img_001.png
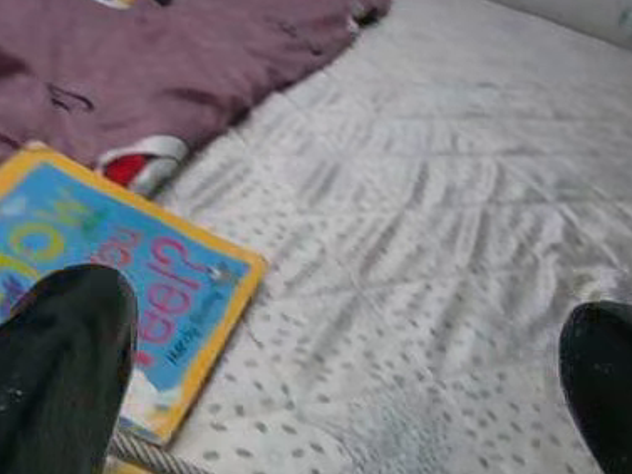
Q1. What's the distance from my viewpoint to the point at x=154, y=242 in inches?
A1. 17.8 inches

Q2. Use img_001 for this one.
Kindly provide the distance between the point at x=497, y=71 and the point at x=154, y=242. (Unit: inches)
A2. 29.2 inches

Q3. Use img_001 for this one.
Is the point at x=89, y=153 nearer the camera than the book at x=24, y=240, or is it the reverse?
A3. the book at x=24, y=240

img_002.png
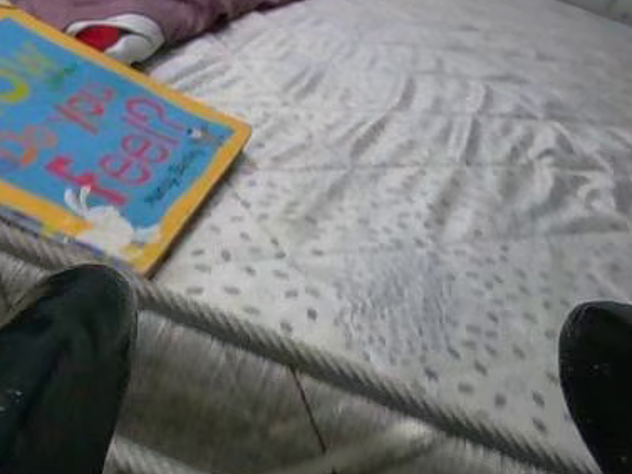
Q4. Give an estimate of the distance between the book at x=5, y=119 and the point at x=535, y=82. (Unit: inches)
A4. 24.6 inches

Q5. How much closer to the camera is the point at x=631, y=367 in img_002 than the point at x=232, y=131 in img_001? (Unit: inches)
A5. 22.7 inches

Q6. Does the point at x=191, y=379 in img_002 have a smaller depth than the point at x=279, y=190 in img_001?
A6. yes

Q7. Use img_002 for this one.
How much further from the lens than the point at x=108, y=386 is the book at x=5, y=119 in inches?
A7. 10.7 inches

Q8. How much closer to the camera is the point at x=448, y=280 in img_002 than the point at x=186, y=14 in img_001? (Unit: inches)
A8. 16.9 inches

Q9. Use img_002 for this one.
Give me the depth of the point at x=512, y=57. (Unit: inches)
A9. 34.6 inches

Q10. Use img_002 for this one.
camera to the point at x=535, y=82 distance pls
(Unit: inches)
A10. 31.7 inches

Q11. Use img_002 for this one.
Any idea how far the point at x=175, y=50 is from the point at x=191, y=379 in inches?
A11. 14.2 inches

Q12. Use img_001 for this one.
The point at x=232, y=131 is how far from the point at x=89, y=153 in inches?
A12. 7.1 inches

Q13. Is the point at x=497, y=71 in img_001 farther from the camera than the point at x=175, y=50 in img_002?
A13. yes

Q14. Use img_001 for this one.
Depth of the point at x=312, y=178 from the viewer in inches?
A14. 24.6 inches

